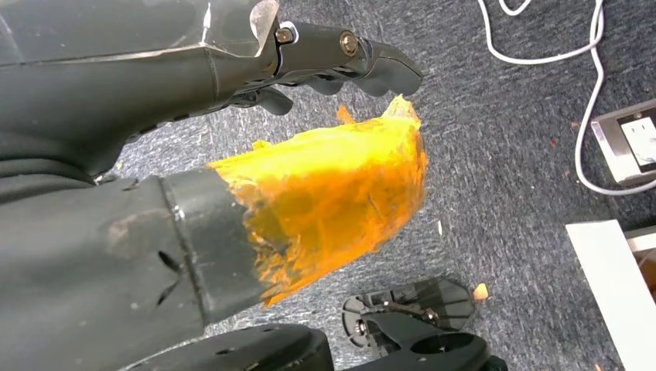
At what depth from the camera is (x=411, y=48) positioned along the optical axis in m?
0.648

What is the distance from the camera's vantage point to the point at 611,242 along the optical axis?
1.290 ft

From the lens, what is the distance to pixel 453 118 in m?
0.601

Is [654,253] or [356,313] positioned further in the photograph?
[356,313]

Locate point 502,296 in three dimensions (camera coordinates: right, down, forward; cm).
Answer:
(28.3, 17.6, 54.0)

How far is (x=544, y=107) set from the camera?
54.4cm

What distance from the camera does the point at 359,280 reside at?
637mm

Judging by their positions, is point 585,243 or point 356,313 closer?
point 585,243

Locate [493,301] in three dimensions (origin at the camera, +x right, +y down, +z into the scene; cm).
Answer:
(27.1, 18.5, 54.4)

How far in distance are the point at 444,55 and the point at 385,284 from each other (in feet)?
1.443

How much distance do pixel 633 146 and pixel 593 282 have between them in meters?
0.210

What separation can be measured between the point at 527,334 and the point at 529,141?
1.014 ft

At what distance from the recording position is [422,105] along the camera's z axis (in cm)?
62.6

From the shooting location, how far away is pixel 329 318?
65.4 centimetres

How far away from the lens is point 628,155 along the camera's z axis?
1.608 ft

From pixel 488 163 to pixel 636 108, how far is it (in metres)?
0.215

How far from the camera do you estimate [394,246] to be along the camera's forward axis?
617 millimetres

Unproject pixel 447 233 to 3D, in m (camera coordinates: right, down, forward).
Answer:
(0.208, 0.080, 0.583)

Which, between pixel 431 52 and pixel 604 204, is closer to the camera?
pixel 604 204

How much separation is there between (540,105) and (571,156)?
0.314 feet

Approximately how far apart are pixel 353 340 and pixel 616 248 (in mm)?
428
